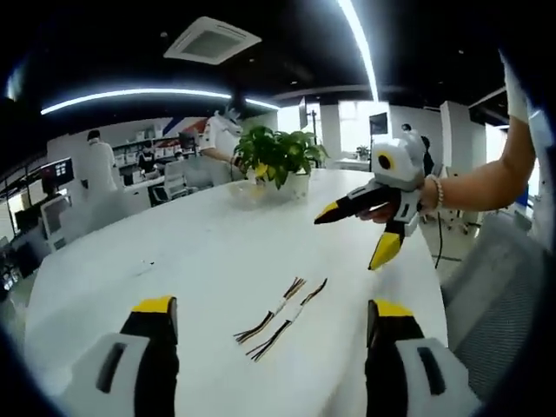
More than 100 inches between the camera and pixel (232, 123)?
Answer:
no
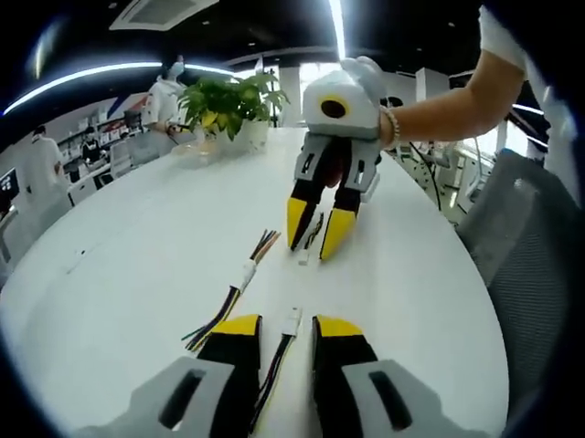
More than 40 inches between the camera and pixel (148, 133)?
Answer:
yes
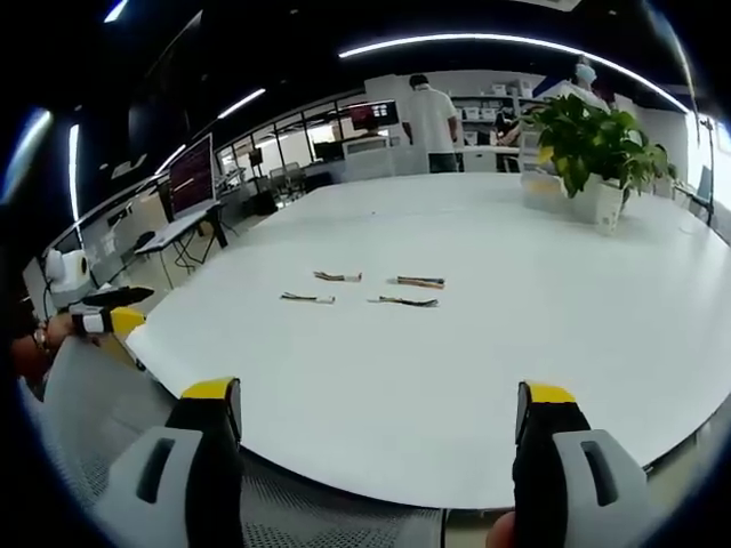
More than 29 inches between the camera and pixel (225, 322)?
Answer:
no
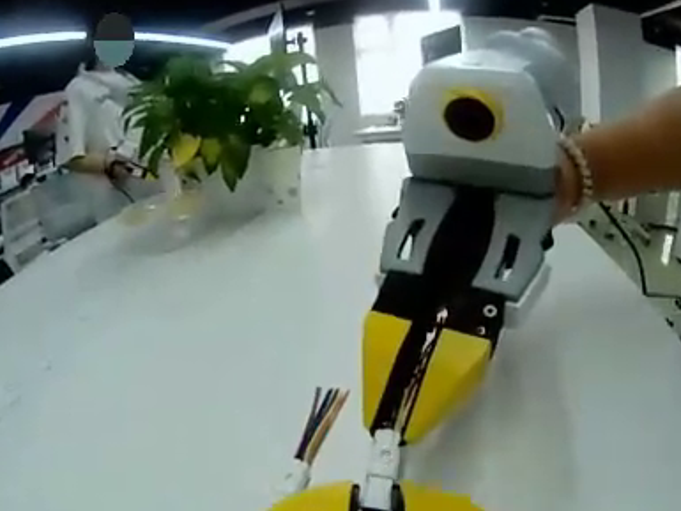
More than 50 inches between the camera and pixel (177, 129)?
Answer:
no
